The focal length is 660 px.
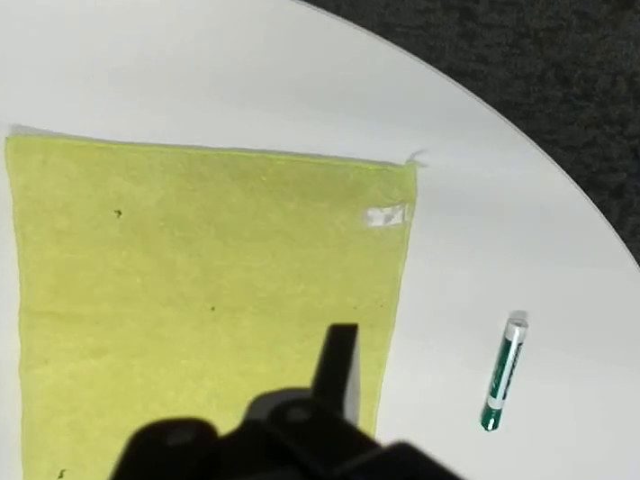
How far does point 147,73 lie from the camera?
522 mm

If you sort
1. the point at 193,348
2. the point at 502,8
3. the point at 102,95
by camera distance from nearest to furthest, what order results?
the point at 102,95
the point at 193,348
the point at 502,8

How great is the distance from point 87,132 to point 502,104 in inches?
38.58

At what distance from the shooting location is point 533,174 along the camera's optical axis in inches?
21.89

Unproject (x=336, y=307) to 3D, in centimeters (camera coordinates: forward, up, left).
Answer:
(60.1, -6.1, -1.6)

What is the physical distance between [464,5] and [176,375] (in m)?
0.951

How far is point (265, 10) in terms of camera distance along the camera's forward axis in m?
0.504

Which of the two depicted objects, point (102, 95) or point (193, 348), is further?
point (193, 348)

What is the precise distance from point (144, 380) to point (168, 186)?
0.616 ft

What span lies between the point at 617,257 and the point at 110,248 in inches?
17.74

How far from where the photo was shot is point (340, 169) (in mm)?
553

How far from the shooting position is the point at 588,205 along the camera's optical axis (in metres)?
0.565

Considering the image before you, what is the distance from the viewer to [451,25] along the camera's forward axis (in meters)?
1.276

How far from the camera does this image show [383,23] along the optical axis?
128.9cm

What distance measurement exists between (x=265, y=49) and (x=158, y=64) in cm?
8.0

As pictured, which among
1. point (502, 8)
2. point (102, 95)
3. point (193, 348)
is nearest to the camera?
point (102, 95)

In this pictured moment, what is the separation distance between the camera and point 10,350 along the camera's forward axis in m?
0.610

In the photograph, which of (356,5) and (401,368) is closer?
(401,368)

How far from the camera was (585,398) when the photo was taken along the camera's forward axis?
0.649 metres

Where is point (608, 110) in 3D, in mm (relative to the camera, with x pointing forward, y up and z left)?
(1309, 270, -597)

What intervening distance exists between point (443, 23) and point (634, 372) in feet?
2.788

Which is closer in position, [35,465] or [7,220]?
[7,220]

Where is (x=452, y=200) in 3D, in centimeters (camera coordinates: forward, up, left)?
(56.4, 3.5, -11.5)
